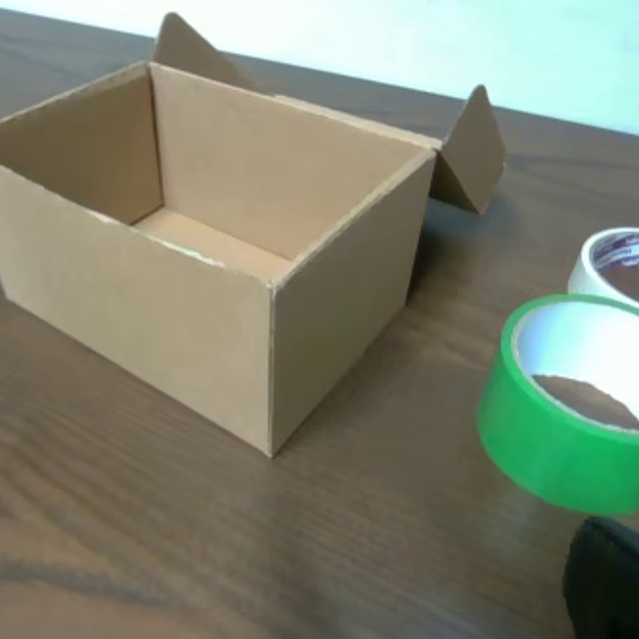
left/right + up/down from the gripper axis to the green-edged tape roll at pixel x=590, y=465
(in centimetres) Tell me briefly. Shift 12.8 cm right and 7.6 cm down.
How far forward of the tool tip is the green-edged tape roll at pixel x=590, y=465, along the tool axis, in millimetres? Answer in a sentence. Projected onto the approach axis, the distance from the fingertips to the green-edged tape roll at pixel x=590, y=465 comes to 132 mm.
